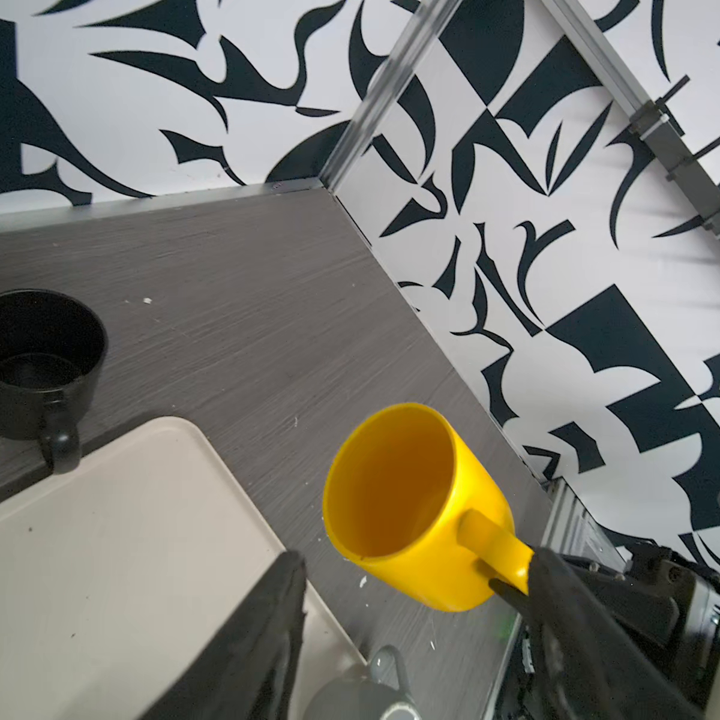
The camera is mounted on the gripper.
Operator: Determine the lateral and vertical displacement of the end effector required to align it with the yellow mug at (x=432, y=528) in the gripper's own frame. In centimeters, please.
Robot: Right: 1.0 cm; down: 5.7 cm
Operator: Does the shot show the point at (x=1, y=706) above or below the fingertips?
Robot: Below
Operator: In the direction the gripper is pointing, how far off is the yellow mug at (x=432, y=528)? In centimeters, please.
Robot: ~6.0 cm
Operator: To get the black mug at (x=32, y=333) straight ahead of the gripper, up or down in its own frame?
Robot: Down
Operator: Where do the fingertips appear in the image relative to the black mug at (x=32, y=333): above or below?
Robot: Below
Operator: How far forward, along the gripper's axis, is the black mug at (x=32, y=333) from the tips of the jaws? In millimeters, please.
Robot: ~250 mm
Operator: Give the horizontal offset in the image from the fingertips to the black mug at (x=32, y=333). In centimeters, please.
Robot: Left: 31.9 cm
